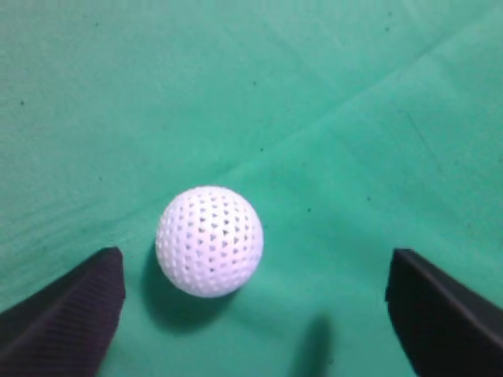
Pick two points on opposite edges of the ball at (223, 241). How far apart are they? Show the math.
True size: about 3.8 cm
Endpoints: (156, 241), (263, 241)
Size in pixels = 263 - 156 = 107 px
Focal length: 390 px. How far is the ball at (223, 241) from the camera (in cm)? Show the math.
Distance = focal length * true size / size in pixels = 390 * 3.8 / 107 = 13.9 cm
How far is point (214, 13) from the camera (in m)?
0.167
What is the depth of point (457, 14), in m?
0.173
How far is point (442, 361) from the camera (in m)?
0.091
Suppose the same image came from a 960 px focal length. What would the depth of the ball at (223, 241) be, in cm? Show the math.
Distance = focal length * true size / size in pixels = 960 * 3.8 / 107 = 34.1 cm
